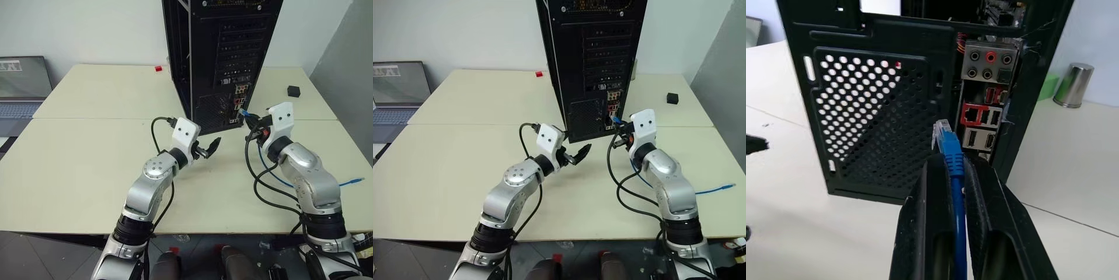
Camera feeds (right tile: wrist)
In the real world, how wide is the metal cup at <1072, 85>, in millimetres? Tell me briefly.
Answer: Side to side, the width of the metal cup at <1072, 85> is about 49 millimetres.
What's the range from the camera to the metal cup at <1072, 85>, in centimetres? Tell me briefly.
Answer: The estimated depth of the metal cup at <1072, 85> from the camera is 47.6 centimetres.
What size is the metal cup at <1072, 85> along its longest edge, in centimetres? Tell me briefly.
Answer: The estimated length of the metal cup at <1072, 85> is 9.3 centimetres.
